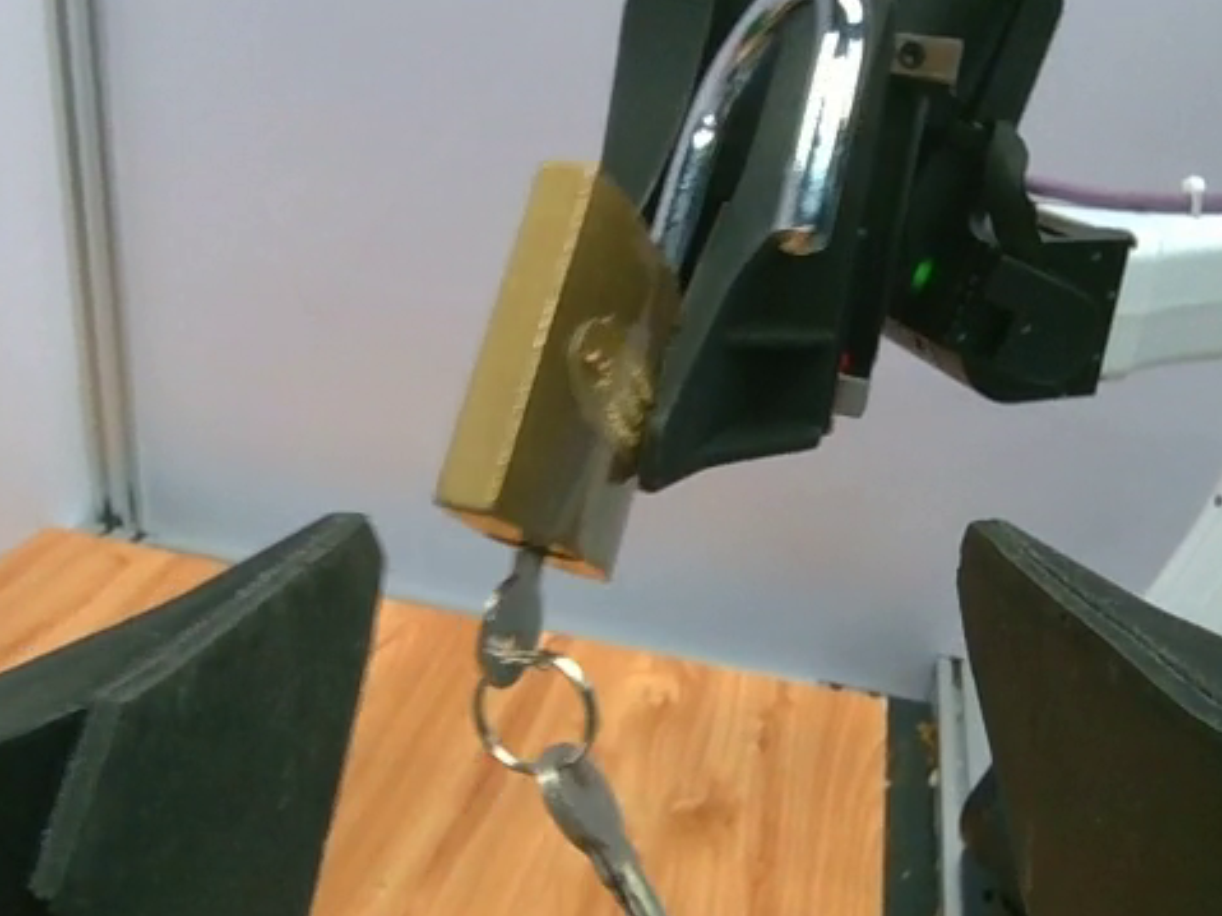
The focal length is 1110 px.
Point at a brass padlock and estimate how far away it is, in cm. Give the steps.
Position in the image: (537, 486)
Edges: (518, 547), (625, 198)
Apparent size = √((625 − 518)² + (547 − 198)²) = 365 px
Physical size ≈ 5.3 cm
Depth = focal length × physical size ÷ apparent size = 1110 × 5.3 ÷ 365 = 16.1 cm
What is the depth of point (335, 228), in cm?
85.6
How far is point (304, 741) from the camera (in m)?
0.12
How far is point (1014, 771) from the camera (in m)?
0.12
